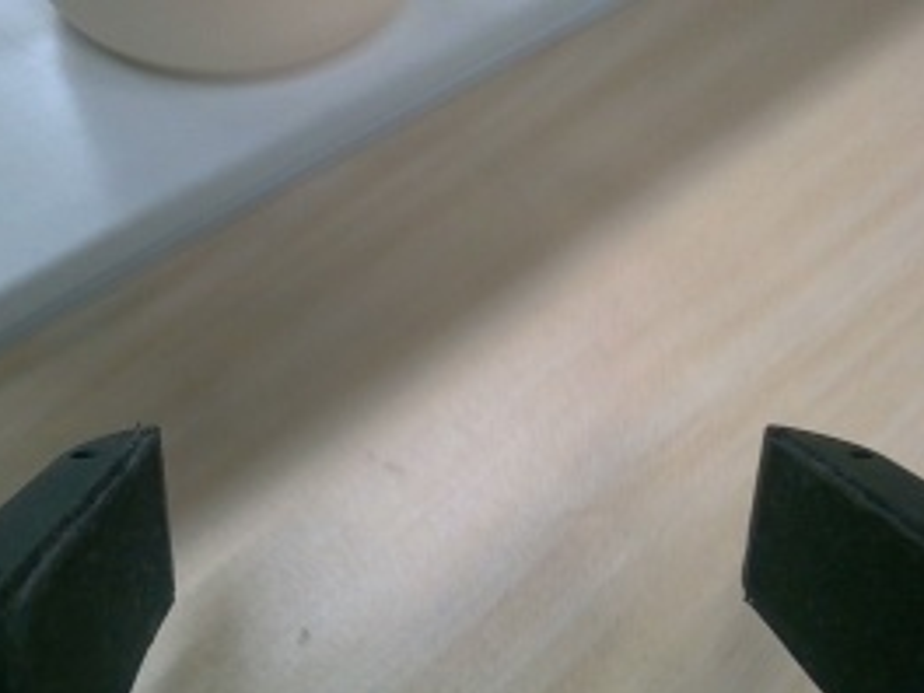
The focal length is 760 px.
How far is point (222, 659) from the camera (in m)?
0.114
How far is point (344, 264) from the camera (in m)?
0.152
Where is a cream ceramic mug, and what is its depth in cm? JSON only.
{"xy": [197, 47], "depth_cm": 15.8}
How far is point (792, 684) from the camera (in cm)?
11.6
